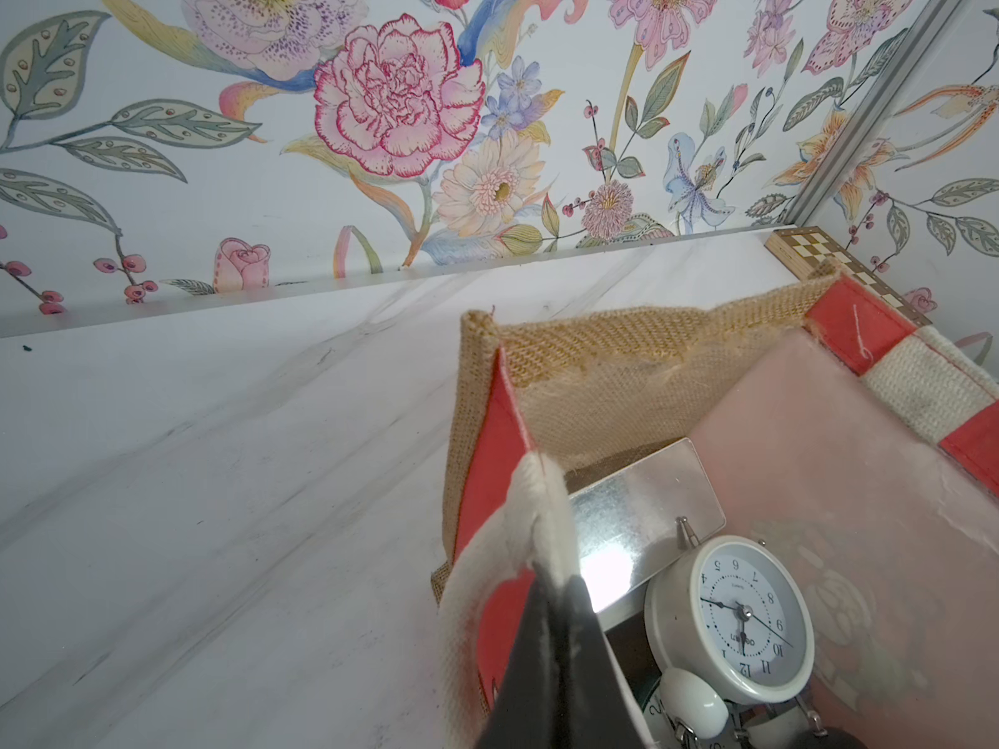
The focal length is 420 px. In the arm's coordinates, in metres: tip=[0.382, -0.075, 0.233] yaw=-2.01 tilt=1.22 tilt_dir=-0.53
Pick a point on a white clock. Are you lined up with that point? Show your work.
White clock: pixel (726, 610)
Spot straight below the gripper: (561, 602)
Offset right in the image ~ 0.118 m
Offset up in the image ~ 0.033 m
Image right, in the arm's axes = (cos(yaw), sin(yaw)) = (cos(-2.01), sin(-2.01)) = (-0.425, -0.905)
Image up, in the arm's axes = (-sin(yaw), cos(yaw)) = (0.905, -0.425)
Move = offset right * image right + offset up * image up = 0.118 * (-0.425, -0.905) + 0.033 * (0.905, -0.425) = (-0.020, -0.121) m
Target = tip + move = (0.382, -0.075) + (-0.020, -0.121) = (0.362, -0.196) m
Length of the move = sqrt((-0.020)**2 + (-0.121)**2) = 0.123 m
Lined up (within 0.02 m)? 0.123 >= 0.02, so no
